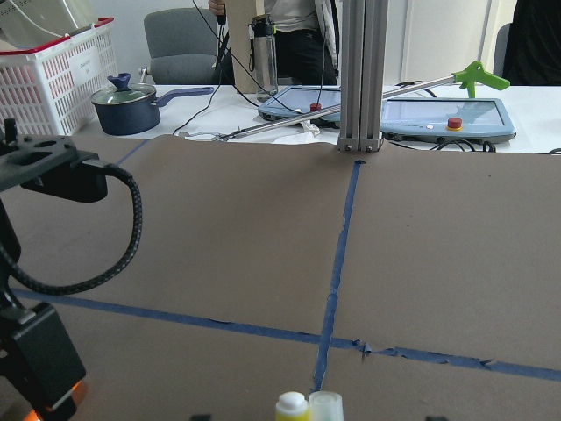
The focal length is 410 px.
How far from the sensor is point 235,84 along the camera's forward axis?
1.268 m

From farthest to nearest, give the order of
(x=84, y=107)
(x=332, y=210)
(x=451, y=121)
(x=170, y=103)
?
(x=170, y=103)
(x=84, y=107)
(x=451, y=121)
(x=332, y=210)

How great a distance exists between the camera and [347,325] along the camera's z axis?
0.370m

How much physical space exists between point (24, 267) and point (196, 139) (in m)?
0.612

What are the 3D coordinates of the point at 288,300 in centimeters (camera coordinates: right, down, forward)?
(0.7, 9.0, 40.1)

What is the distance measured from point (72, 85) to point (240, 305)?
94.3 centimetres

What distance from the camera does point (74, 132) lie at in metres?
1.083

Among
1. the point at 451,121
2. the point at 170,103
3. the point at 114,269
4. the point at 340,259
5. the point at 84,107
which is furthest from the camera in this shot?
the point at 170,103

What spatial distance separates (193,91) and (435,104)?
622 millimetres

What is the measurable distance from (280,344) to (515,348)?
198 millimetres

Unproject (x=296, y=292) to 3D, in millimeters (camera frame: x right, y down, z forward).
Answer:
(15, 84, 409)

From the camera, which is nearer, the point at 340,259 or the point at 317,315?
the point at 317,315

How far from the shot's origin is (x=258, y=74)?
120.8 centimetres

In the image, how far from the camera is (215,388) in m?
0.325

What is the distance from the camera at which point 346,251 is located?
0.458m

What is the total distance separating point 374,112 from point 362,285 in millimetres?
306

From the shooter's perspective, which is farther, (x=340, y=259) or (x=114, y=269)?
(x=340, y=259)

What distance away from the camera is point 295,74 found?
61.46 inches

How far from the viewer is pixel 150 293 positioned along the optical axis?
1.384 ft

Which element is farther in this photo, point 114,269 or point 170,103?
point 170,103

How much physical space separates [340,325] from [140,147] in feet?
1.752

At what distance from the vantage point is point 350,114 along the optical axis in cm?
62.3

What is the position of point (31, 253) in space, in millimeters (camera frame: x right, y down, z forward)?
(-304, 55, 493)
